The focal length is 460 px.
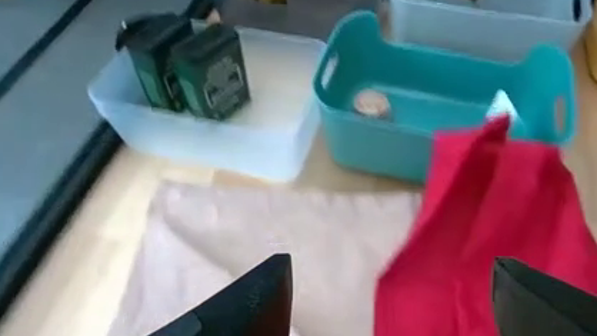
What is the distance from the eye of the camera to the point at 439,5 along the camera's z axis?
0.439 metres

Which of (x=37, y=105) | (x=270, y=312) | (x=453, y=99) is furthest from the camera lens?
(x=37, y=105)

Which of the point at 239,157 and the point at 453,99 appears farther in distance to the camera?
the point at 453,99

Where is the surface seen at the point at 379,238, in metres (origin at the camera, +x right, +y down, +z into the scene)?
(0.065, 0.056, 0.366)

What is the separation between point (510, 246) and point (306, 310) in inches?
6.28

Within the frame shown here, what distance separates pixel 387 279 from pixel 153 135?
233mm

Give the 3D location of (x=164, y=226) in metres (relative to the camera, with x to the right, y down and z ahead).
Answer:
(-0.107, 0.048, 0.381)

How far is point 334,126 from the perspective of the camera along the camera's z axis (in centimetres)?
36.9

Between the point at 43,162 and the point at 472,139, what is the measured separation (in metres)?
1.654

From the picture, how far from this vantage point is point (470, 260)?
0.330m

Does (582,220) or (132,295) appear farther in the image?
(132,295)

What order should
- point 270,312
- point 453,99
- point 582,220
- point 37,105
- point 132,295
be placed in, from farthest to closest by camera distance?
point 37,105, point 453,99, point 132,295, point 582,220, point 270,312

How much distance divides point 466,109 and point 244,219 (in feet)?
0.806

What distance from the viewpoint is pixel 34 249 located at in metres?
0.373

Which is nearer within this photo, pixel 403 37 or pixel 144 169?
pixel 144 169

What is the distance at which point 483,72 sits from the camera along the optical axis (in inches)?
17.21

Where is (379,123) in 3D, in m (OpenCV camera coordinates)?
(0.061, -0.033, 0.346)

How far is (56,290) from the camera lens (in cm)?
35.8

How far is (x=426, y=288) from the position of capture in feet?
1.086

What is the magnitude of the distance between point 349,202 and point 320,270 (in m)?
0.068

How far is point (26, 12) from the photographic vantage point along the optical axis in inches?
90.23

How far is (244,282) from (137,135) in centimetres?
36.0

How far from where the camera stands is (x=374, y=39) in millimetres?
452
